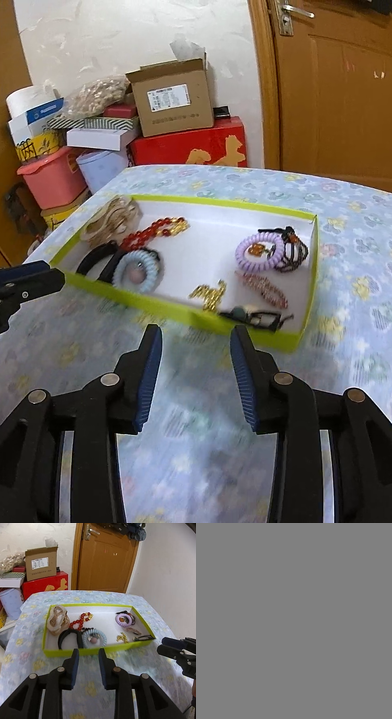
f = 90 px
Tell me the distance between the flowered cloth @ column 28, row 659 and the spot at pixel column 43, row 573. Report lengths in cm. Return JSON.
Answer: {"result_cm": 67.3}
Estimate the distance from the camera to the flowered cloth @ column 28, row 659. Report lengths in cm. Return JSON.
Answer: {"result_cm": 14.8}
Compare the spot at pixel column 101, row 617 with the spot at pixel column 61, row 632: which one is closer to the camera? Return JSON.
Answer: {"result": "spot at pixel column 61, row 632"}
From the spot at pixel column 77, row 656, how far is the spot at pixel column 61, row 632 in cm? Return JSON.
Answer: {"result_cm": 11.7}
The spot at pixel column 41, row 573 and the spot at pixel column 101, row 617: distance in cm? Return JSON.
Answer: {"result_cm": 62.2}
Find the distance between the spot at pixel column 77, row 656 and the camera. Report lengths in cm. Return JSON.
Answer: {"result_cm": 10.2}
